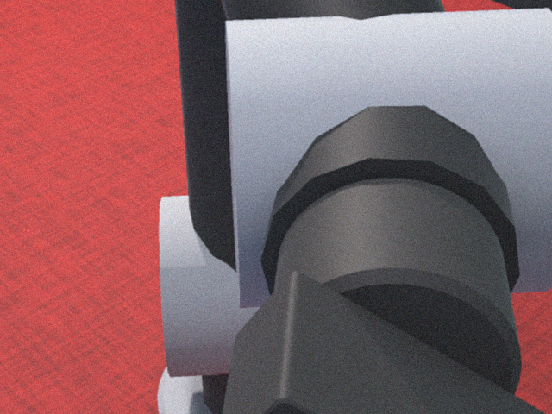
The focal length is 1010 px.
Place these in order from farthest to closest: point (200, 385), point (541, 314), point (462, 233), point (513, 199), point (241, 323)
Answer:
point (541, 314) > point (200, 385) > point (241, 323) > point (513, 199) > point (462, 233)

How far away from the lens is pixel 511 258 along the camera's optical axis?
322 millimetres

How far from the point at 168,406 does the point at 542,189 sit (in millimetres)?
379

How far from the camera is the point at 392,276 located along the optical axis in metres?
0.267

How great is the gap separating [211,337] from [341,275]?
0.305 m

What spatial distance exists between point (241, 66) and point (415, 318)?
0.368 feet

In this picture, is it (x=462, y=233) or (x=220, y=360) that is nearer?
(x=462, y=233)

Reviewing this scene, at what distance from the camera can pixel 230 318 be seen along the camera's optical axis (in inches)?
22.14

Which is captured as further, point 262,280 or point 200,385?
point 200,385

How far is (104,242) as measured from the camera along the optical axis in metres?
0.849

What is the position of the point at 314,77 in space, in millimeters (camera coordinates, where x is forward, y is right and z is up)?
(337, 13, 43)

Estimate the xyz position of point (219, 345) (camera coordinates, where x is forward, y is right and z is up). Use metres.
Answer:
(0.568, -0.032, -0.078)

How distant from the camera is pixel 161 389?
2.192 ft

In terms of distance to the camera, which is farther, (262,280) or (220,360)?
(220,360)

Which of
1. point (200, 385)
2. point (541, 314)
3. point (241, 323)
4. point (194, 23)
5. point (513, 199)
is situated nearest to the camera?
point (513, 199)

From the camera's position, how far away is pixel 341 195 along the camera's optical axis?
30.4 centimetres

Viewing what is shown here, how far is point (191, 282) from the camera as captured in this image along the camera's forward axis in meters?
0.559

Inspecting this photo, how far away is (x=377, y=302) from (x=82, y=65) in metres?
0.878

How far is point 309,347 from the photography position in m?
0.245

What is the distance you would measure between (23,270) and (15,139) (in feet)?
0.666

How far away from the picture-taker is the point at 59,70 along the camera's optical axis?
1.090 meters

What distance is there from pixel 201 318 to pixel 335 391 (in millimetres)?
327

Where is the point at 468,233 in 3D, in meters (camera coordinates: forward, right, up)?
(0.292, 0.055, -0.008)
